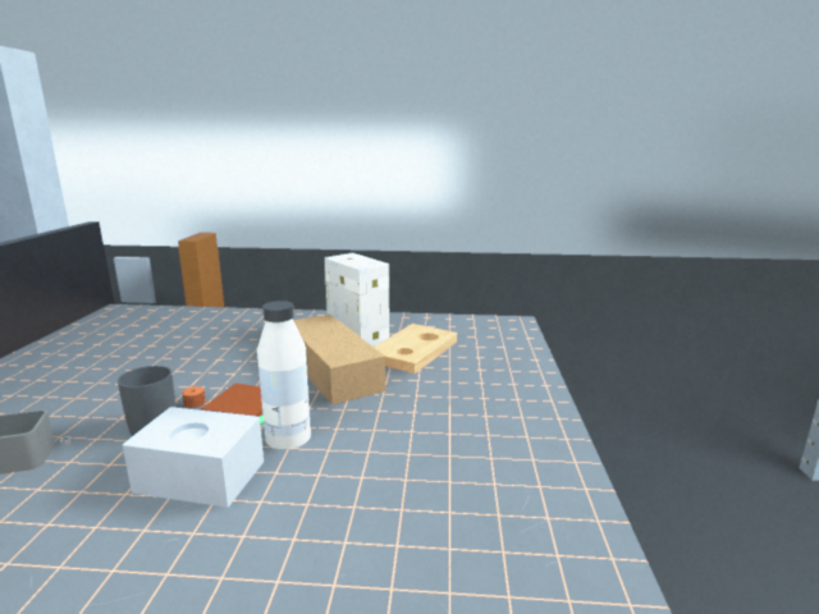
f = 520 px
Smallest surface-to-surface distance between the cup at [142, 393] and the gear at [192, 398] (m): 0.020 m
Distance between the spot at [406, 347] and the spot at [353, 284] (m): 0.122 m
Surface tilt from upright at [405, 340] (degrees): 90 degrees
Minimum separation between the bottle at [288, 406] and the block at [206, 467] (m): 0.024 m
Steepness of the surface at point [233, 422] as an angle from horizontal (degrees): 0 degrees
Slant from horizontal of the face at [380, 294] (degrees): 90 degrees
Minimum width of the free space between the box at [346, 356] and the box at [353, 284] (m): 0.021 m
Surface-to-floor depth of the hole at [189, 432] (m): 0.007 m
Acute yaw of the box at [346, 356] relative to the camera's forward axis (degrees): 30 degrees
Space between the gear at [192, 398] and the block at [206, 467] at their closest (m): 0.089 m
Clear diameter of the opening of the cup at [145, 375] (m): 0.050 m
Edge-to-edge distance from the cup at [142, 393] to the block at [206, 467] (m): 0.040 m
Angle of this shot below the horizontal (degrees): 18 degrees
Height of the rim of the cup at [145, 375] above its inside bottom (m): 0.059 m
